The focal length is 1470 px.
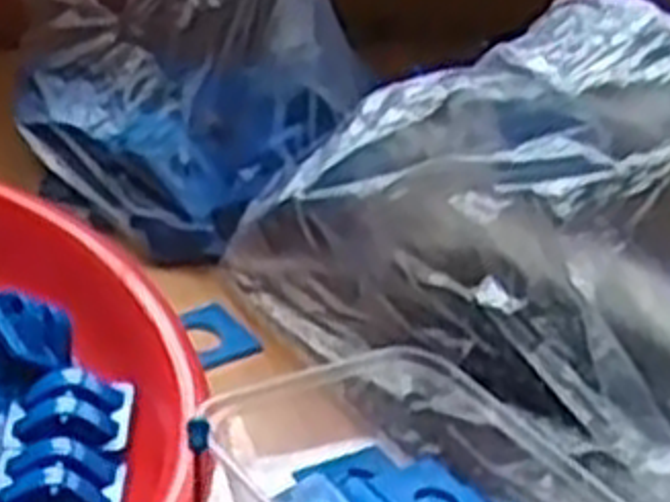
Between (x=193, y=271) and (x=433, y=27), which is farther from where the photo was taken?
(x=433, y=27)

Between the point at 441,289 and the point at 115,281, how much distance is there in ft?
0.403

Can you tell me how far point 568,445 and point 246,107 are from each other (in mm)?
206

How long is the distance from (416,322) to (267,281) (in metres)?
0.079

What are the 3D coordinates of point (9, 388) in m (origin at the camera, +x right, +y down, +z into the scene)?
(-0.120, 0.051, 0.537)

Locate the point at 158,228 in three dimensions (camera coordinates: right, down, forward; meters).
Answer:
(-0.076, -0.010, 0.633)

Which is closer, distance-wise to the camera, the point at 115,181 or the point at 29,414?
the point at 29,414

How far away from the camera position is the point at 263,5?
0.631 metres

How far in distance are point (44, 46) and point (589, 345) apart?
315 mm

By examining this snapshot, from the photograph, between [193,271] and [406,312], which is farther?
[193,271]

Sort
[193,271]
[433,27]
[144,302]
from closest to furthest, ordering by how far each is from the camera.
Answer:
1. [144,302]
2. [193,271]
3. [433,27]

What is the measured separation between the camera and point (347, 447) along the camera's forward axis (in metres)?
0.554

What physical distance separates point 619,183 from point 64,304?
0.697 ft

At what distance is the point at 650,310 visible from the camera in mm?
632

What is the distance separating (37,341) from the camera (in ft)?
1.763

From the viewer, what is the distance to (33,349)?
1.754 ft

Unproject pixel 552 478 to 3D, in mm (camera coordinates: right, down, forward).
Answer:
(74, 78, 526)

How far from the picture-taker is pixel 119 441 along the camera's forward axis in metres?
0.511

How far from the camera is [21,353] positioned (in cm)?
53.3

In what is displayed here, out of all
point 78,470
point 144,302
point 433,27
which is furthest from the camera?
point 433,27

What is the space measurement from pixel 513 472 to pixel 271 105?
0.199 m

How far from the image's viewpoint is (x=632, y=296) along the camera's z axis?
63.9 cm

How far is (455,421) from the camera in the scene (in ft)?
1.776
